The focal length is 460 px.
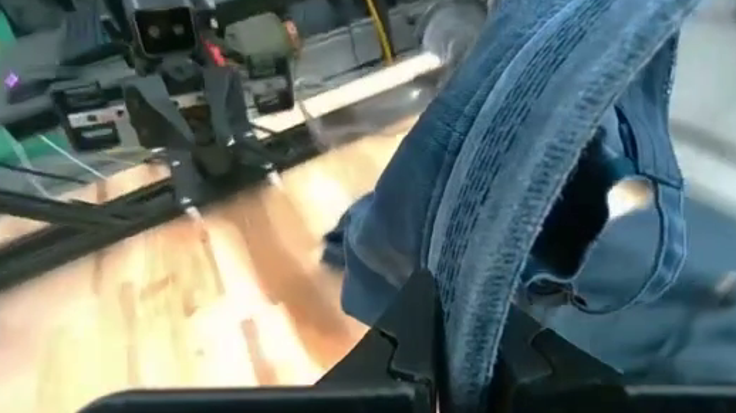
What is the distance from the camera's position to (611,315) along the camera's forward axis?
0.338m

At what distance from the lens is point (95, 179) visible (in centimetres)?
73.8

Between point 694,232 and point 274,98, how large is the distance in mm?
388

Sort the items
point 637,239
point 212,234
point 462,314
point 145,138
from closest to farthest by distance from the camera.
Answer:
point 462,314 < point 637,239 < point 145,138 < point 212,234

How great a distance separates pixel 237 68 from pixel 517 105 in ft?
1.202

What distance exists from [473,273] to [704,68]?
2966 mm

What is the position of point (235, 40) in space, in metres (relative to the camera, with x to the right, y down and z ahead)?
(-0.116, -0.147, 0.419)

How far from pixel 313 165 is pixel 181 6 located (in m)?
0.286

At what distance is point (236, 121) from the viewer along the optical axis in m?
0.417

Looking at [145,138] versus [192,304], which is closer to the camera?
[145,138]

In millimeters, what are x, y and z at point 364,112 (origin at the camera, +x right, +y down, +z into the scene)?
(-4, -144, 714)

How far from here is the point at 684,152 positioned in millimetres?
1831

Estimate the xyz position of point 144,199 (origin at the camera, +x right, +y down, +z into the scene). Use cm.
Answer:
(-28.9, -0.9, 62.4)

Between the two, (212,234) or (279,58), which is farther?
(212,234)

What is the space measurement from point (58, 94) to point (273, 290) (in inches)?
9.47

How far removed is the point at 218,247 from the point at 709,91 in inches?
99.93

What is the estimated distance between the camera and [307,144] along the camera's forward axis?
0.655m

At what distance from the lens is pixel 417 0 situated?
2.947m

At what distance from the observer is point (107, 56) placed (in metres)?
0.946

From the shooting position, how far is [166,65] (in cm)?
40.2

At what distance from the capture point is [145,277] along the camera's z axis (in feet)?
1.739

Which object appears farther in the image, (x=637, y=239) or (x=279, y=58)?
(x=279, y=58)

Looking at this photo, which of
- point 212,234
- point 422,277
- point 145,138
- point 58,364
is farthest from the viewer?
point 212,234
